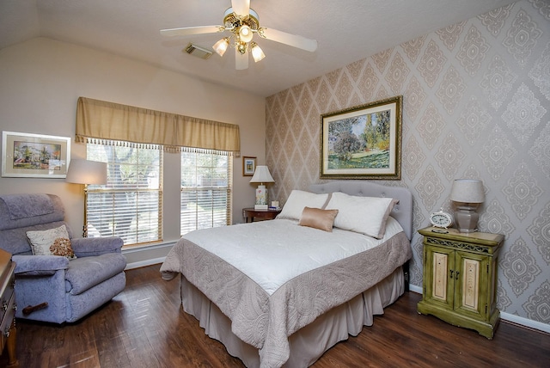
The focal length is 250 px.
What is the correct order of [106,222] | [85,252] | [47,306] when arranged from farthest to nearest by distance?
[106,222] > [85,252] > [47,306]

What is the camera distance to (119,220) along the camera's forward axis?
345 cm

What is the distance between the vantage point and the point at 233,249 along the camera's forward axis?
1.94 meters

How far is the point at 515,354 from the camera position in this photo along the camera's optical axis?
1.89 metres

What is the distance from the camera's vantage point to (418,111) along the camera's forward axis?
9.48 ft

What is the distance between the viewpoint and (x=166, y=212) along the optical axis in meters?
3.80

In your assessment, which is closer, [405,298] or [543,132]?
[543,132]

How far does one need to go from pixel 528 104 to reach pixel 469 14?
1.02 metres

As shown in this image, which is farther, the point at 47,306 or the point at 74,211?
the point at 74,211

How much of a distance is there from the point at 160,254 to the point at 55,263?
1.75 metres

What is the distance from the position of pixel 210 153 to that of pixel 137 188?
123 cm

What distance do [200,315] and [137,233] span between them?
6.28 feet

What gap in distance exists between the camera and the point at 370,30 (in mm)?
2684

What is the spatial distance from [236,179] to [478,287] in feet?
11.6

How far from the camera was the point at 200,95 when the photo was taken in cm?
409

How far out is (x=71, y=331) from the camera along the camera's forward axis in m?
2.10

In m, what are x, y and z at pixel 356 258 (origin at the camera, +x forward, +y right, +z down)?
(2.08, 0.67, 0.61)

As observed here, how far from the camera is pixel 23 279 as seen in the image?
2.08 metres

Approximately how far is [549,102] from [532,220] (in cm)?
100

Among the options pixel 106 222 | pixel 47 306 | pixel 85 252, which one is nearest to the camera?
pixel 47 306

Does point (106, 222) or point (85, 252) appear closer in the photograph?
point (85, 252)

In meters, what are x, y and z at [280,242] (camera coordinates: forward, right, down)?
(2.12, 0.05, 0.49)

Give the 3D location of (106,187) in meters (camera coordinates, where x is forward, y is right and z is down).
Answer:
(3.35, -2.23, 0.05)
